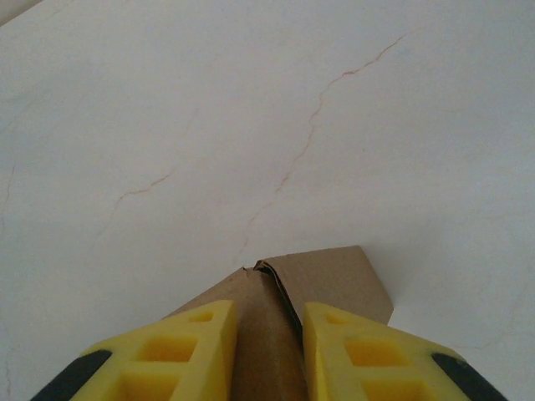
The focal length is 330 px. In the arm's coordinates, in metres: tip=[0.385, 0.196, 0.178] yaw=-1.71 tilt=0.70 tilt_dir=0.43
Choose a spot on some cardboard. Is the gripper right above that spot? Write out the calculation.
Cardboard: at (270, 292)
Going straight down, the gripper lands at: (270, 317)
Offset right in the image ~ -0.001 m
Offset up in the image ~ 0.007 m
Image right, in the arm's axes = (cos(yaw), sin(yaw)) = (cos(-1.71), sin(-1.71)) = (-0.139, -0.990)
Image up, in the arm's axes = (-sin(yaw), cos(yaw)) = (0.990, -0.139)
Move = offset right * image right + offset up * image up = -0.001 * (-0.139, -0.990) + 0.007 * (0.990, -0.139) = (0.007, 0.000) m
Target = tip + move = (0.385, 0.196) + (0.007, 0.000) = (0.392, 0.196) m
Distance to move = sqrt(0.007**2 + 0.000**2) = 0.007 m
Lined up (within 0.02 m)? 0.007 < 0.02, so yes
